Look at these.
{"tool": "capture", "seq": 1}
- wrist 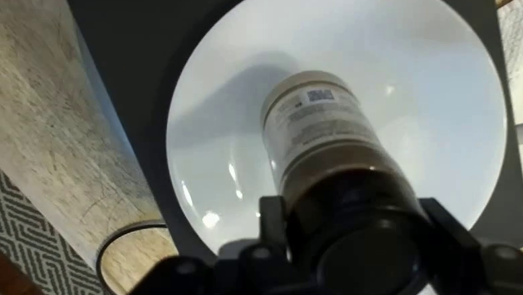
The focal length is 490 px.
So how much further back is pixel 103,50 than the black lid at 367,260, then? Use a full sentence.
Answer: The extra depth of pixel 103,50 over the black lid at 367,260 is 11.9 centimeters.
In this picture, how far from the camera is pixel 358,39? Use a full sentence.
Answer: The depth of pixel 358,39 is 23.9 centimeters.
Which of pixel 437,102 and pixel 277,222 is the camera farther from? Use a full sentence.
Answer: From the camera's viewpoint, the farther of pixel 437,102 and pixel 277,222 is pixel 437,102.
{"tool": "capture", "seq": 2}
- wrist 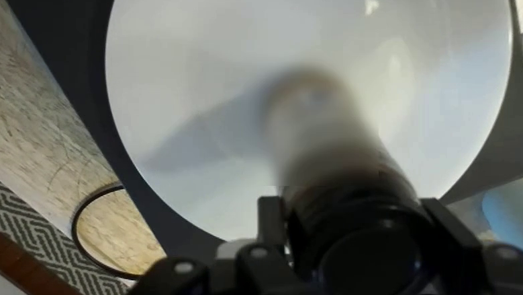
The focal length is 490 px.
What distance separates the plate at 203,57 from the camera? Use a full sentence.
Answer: From the lens, the plate at 203,57 is about 21.1 centimeters away.
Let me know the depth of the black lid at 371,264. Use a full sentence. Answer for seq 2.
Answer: The photo places the black lid at 371,264 at a depth of 14.4 centimeters.
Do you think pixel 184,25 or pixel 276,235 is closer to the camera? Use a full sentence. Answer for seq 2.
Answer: Of pixel 184,25 and pixel 276,235, the lower depth value goes to pixel 276,235.
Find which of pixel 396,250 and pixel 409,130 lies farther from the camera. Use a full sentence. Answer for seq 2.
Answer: Checking pixel 396,250 against pixel 409,130, the farther from the camera turns out to be pixel 409,130.
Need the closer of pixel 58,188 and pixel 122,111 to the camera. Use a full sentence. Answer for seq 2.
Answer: Between pixel 58,188 and pixel 122,111, the one that comes first in depth is pixel 122,111.
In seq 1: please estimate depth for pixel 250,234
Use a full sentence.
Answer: Seen from the camera, pixel 250,234 lies at a depth of 27.4 centimeters.
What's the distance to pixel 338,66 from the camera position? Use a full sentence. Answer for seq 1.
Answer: From where the picture was taken, pixel 338,66 is about 24.4 centimeters away.
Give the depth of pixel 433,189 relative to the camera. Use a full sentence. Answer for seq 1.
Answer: Relative to the camera, pixel 433,189 sits at a depth of 26.4 centimeters.
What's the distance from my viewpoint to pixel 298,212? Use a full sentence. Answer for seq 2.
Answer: Pixel 298,212 sits 15.2 centimeters from the camera.
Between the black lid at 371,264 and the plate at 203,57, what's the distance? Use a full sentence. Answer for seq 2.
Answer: The distance separating the black lid at 371,264 and the plate at 203,57 is roughly 11.4 centimeters.
